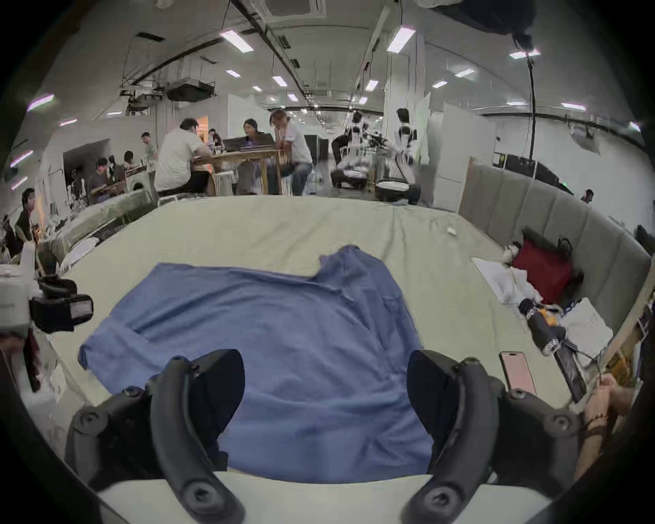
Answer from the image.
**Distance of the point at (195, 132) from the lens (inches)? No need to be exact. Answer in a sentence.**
In this image, the depth of the point at (195, 132) is roughly 55in.

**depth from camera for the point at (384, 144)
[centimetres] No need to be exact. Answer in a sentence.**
Seen from the camera, the point at (384, 144) lies at a depth of 233cm.

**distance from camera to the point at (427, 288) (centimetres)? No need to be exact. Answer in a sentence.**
The distance from the camera to the point at (427, 288) is 41cm.

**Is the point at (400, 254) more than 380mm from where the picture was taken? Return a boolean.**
True

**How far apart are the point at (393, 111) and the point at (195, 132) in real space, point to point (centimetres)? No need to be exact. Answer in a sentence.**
The direct distance between the point at (393, 111) and the point at (195, 132) works out to 524cm.

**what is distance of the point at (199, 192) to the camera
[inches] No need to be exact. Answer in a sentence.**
The point at (199, 192) has a depth from the camera of 66in.

